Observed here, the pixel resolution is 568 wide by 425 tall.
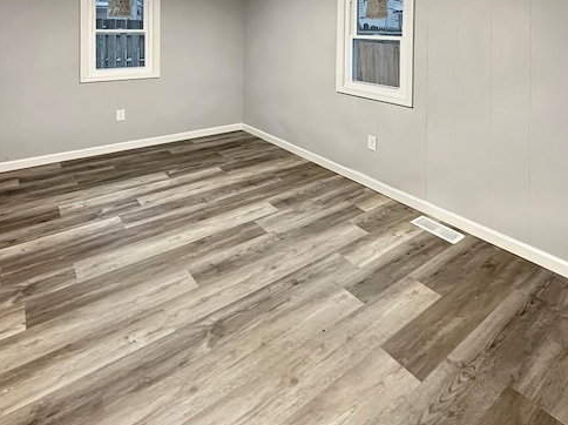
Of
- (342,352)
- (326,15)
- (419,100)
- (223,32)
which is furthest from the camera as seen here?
(223,32)

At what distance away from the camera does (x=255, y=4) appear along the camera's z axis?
216 inches

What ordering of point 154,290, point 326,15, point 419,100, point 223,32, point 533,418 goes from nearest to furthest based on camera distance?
point 533,418 < point 154,290 < point 419,100 < point 326,15 < point 223,32

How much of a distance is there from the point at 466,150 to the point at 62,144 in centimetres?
416

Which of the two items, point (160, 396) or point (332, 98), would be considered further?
point (332, 98)

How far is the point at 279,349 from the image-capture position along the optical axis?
6.93 feet

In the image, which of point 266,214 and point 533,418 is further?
point 266,214

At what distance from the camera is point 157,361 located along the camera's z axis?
6.69ft

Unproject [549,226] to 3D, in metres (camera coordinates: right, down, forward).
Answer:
(1.72, 0.09, 2.77)

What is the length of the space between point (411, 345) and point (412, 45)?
97.5 inches

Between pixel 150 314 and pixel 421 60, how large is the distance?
276cm

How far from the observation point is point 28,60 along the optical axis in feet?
14.5

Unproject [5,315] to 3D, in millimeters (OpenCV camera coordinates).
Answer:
(-1467, 538, 2354)

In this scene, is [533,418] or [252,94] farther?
[252,94]

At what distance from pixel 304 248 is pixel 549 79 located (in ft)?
6.22

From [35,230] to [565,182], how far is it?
368cm

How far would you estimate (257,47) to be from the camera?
5.59m

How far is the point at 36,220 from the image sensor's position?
3.50 m

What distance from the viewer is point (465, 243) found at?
3.14m

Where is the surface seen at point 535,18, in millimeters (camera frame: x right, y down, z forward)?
(1557, -1202, 2600)

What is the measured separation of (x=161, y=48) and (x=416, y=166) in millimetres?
3439

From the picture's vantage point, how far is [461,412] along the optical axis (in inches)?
68.8

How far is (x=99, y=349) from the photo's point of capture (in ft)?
6.93
